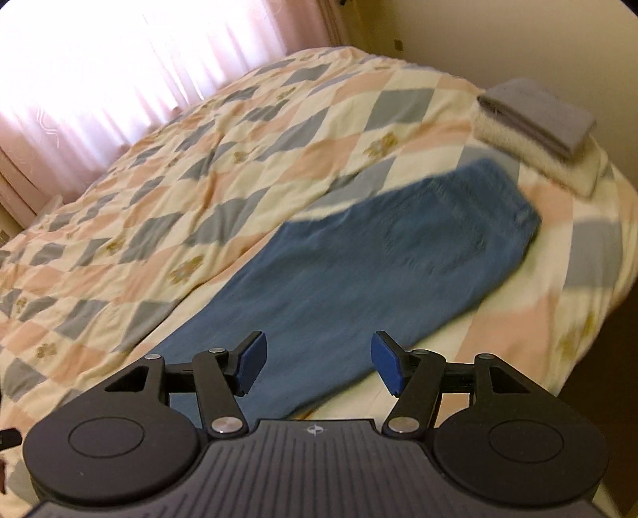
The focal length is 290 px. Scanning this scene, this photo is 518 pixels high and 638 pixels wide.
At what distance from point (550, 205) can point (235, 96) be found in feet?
3.735

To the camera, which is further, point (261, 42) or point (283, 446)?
point (261, 42)

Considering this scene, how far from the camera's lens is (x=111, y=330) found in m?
0.522

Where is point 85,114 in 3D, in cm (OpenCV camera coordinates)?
(-141.4, -94.7, 124.4)

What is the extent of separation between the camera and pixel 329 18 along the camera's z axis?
5.005ft

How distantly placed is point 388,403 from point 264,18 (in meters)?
2.118

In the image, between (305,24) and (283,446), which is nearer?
(283,446)

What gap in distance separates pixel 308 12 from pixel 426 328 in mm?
2122

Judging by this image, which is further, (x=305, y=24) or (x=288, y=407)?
(x=305, y=24)

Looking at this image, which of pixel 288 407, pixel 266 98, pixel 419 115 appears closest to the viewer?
pixel 288 407

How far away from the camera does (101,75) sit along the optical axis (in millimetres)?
1143

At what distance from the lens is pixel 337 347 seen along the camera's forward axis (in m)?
0.356

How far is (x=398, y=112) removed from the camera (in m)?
0.614

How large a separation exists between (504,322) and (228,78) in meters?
2.005

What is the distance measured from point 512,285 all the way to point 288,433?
0.395 metres

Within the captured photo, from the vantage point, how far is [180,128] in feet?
3.275

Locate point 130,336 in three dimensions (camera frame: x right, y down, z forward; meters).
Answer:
(-0.361, 0.134, 0.495)

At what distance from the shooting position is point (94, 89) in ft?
3.856

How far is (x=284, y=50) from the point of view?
1.640 metres

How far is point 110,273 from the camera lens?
2.093 ft

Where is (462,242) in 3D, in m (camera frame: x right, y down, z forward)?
(0.209, -0.036, 0.385)

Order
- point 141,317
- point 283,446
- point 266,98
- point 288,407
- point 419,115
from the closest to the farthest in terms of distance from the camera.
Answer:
point 283,446
point 288,407
point 141,317
point 419,115
point 266,98

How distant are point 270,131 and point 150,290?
530 mm
